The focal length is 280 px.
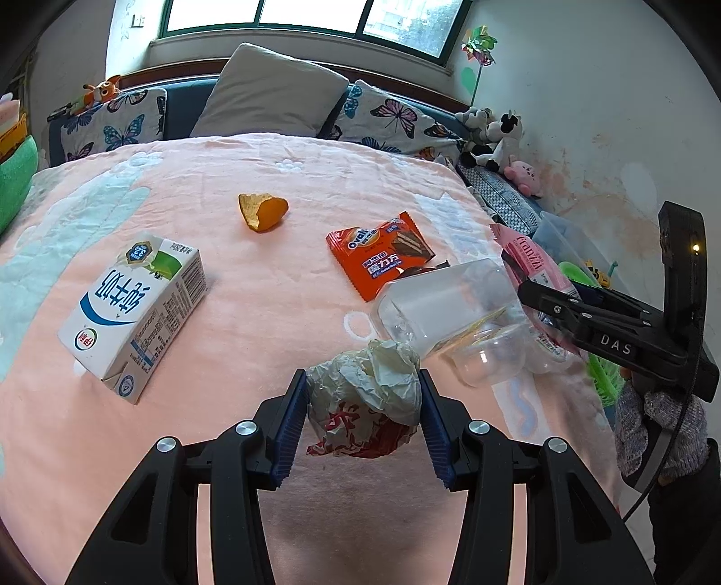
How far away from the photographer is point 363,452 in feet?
0.325

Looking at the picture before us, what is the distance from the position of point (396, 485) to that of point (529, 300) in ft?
0.510

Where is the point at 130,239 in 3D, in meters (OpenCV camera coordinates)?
(-0.229, -0.068, 0.202)

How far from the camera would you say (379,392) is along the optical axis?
9.6 cm

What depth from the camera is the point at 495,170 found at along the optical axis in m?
1.048

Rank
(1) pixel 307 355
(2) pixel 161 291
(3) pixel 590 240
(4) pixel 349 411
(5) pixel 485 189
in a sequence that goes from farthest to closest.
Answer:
1. (5) pixel 485 189
2. (3) pixel 590 240
3. (1) pixel 307 355
4. (2) pixel 161 291
5. (4) pixel 349 411

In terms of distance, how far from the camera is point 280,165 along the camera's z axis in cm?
34.5

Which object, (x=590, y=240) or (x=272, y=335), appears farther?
(x=590, y=240)

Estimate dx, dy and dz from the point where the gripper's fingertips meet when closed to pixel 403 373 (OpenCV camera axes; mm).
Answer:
(17, -9, -28)

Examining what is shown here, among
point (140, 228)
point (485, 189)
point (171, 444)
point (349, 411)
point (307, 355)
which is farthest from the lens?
point (485, 189)

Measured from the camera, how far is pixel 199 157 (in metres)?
0.319

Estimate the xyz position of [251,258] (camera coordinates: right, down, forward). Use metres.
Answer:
(-0.092, -0.041, 0.223)

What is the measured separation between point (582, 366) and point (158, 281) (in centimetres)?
41.5

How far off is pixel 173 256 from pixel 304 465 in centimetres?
15.3

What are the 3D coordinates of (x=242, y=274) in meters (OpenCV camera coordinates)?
(-0.094, -0.026, 0.210)

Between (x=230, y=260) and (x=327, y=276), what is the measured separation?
0.086 m

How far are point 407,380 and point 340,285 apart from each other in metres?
0.142

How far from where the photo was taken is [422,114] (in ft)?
3.217

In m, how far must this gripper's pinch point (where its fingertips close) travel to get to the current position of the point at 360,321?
0.085

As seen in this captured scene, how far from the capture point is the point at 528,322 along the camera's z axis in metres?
0.187

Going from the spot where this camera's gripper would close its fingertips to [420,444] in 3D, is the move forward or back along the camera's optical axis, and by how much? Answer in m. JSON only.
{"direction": "forward", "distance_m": 0.031}

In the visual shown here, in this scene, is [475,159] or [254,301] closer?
[254,301]

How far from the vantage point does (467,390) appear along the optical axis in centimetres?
19.8

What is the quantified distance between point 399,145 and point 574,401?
1.091 meters

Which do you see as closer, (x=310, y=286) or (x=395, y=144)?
(x=310, y=286)

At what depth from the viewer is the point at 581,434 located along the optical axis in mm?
192

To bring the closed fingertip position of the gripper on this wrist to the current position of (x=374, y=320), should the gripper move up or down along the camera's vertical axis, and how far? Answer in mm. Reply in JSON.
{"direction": "up", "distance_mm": 24}
